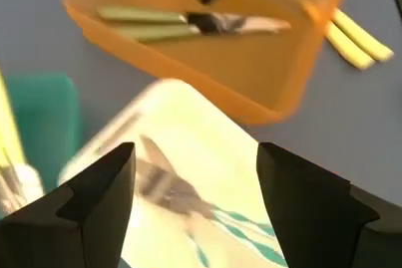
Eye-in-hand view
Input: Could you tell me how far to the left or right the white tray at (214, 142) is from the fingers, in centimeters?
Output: right: 3.3
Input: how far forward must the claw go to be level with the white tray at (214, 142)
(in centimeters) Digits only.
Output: 16.5
